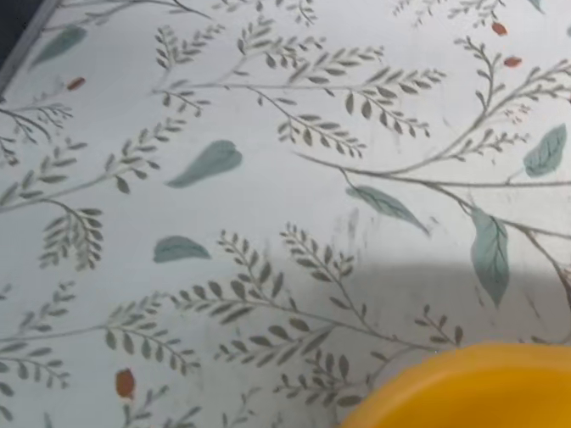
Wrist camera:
### Please verify whether the lens is less than 52 centimetres from the surface at (x=411, y=120).
yep

### Given the surface at (x=149, y=18) and the surface at (x=243, y=381), return the one farther from the camera.
the surface at (x=149, y=18)

### What's the camera depth reading for the surface at (x=432, y=83) in centimetres? No need to be exact.
26 centimetres

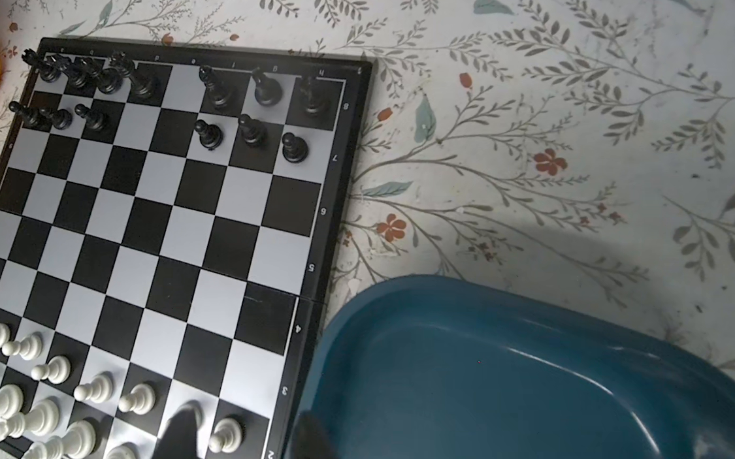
### Please verify whether the lens is less than 60 centimetres from the surface at (x=496, y=375).
yep

### What's the camera depth reading for the surface at (x=653, y=224) in centimetres? No need to be exact.
27 centimetres

